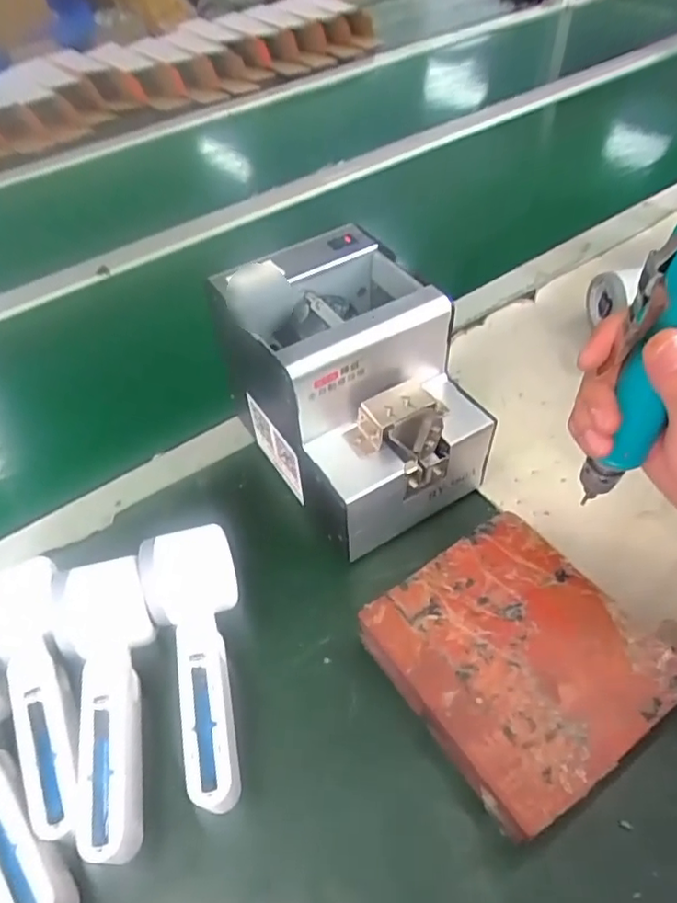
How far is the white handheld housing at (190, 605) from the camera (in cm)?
36.4
